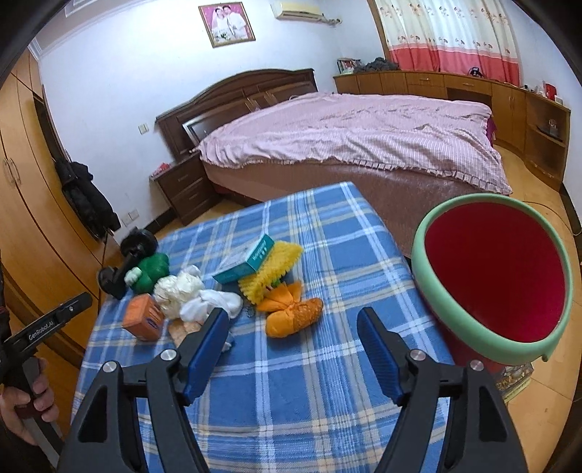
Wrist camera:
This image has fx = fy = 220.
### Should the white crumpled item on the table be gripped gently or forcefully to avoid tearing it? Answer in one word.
Gently

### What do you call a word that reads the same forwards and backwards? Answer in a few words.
A palindrome

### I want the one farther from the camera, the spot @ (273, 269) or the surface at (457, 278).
surface at (457, 278)

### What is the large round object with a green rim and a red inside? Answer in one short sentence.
It is a plastic tub.

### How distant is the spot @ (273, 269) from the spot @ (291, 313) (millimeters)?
52

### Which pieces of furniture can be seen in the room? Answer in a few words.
Bed, nightstand, wardrobe, table, cabinets

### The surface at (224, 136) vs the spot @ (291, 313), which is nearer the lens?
spot @ (291, 313)

